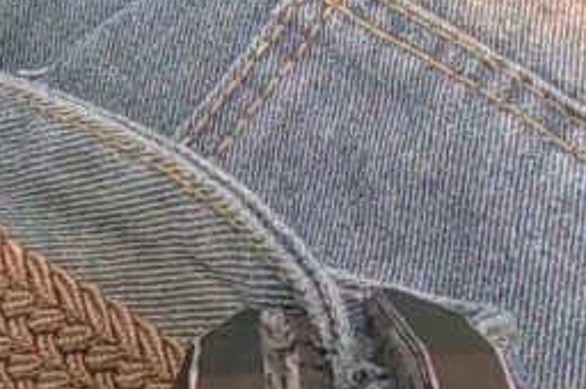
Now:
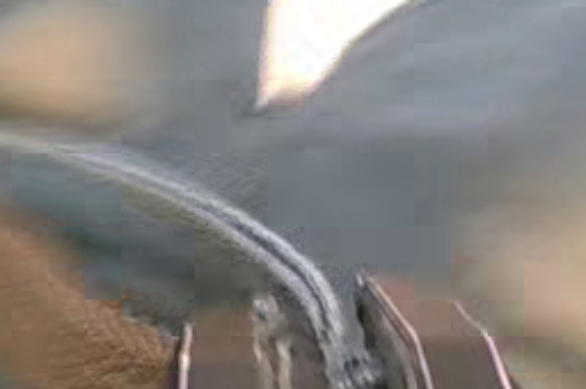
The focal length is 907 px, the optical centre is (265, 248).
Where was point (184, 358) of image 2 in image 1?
on the gripper
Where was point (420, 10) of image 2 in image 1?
out of view
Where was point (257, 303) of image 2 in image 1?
on the gripper
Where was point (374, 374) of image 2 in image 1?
on the gripper
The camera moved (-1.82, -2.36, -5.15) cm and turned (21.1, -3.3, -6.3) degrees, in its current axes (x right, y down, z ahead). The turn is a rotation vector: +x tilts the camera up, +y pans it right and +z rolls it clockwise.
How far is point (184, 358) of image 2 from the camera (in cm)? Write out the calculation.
Match in image 1: it moves with the camera, so can't triangulate
Depth ≈ 7.5 cm
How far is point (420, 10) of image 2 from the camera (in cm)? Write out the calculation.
Match in image 1: out of view, so can't triangulate
Depth ≈ 32.5 cm
